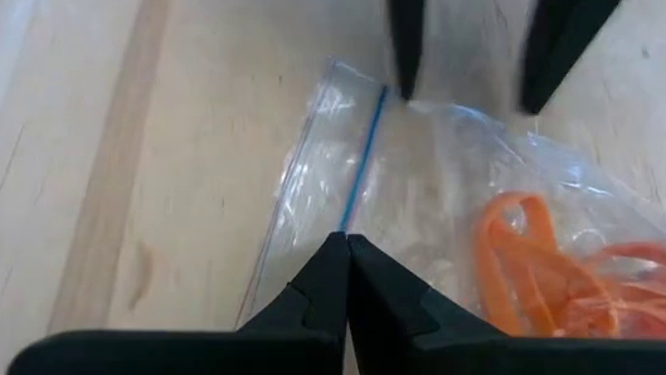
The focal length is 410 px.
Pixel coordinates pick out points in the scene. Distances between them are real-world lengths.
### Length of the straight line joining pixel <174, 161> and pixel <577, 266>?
approx 11.3 cm

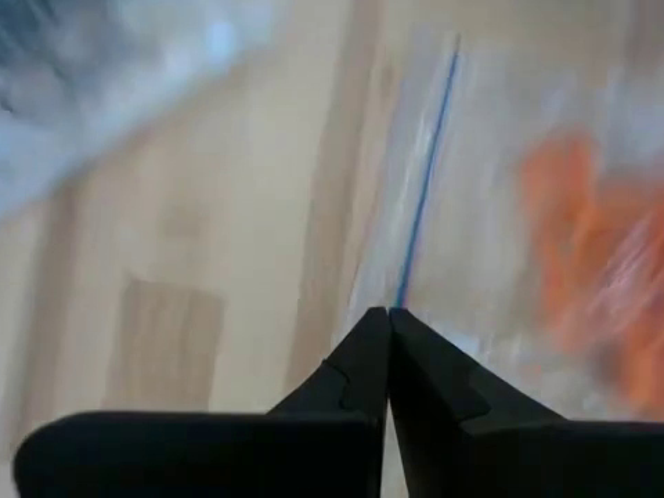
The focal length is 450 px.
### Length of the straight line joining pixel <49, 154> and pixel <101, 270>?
approx 5.1 cm

